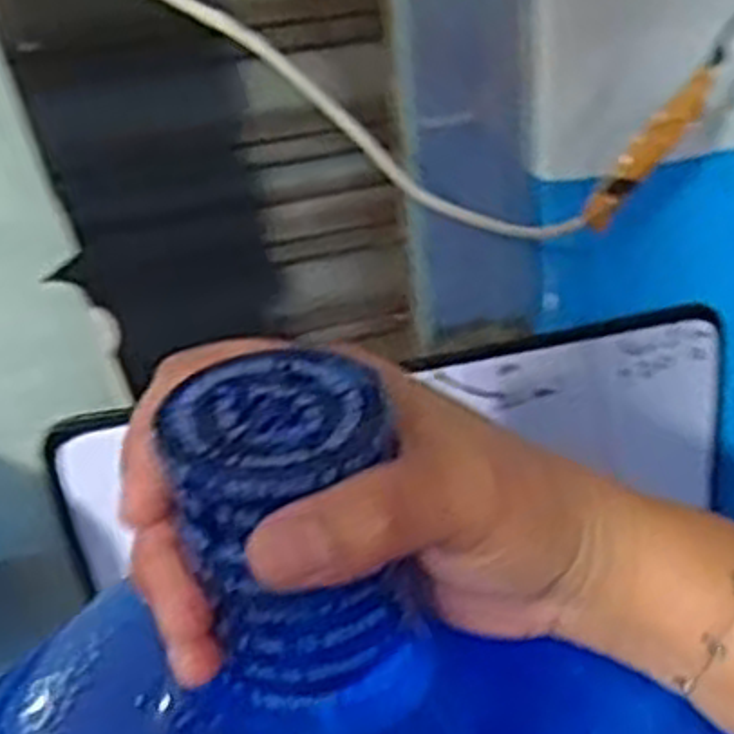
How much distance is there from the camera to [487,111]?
0.609 metres

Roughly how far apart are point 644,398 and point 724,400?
0.063m

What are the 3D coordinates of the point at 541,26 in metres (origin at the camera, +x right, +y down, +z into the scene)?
(0.089, -0.166, 0.590)

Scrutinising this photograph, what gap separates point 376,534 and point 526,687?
0.097 meters

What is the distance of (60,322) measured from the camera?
60.4cm

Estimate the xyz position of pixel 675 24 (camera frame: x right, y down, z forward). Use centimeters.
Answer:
(15.1, -16.3, 56.5)

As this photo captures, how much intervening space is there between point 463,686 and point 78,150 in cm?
69.1

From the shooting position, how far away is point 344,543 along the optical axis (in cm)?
23.8

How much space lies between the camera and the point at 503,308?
66.4 centimetres

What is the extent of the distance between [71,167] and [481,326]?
38.9cm

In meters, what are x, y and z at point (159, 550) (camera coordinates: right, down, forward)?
(-0.048, 0.044, 0.273)

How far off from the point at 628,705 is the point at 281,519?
0.417 ft

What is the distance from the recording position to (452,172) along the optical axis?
61.3 centimetres

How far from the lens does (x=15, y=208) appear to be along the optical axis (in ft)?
1.882

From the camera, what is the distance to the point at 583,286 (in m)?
0.652

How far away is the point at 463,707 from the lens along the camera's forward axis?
0.304 m

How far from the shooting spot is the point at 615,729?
303 millimetres

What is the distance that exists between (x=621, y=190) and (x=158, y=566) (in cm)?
35.5
